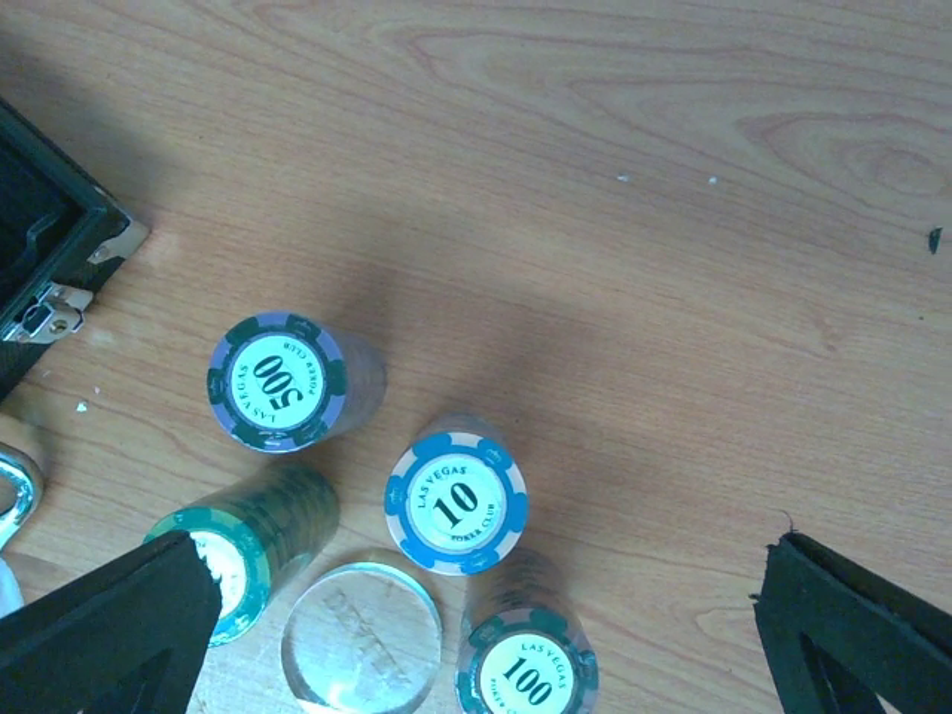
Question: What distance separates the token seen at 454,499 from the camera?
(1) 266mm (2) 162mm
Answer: (2)

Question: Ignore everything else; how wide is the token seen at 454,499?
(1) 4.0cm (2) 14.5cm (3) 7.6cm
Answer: (1)

